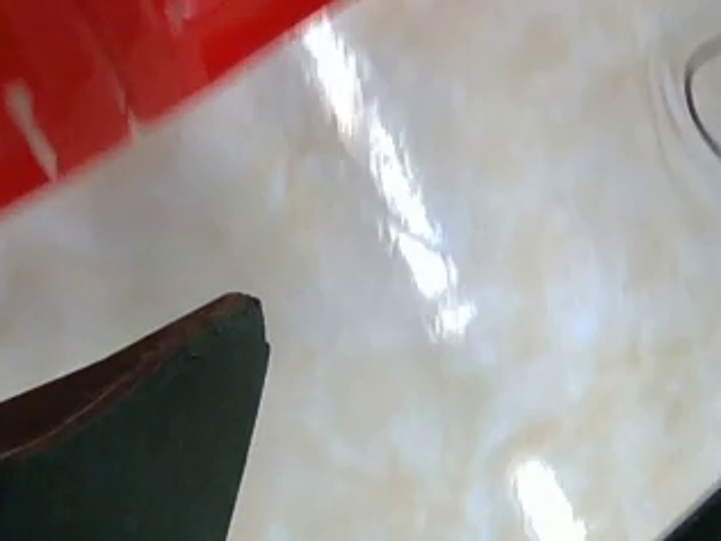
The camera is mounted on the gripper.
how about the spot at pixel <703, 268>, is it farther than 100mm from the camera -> yes
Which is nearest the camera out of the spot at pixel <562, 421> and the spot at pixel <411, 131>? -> the spot at pixel <411, 131>
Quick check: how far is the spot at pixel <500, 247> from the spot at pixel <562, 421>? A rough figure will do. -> 60mm
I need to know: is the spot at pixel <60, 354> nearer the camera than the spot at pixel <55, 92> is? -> no
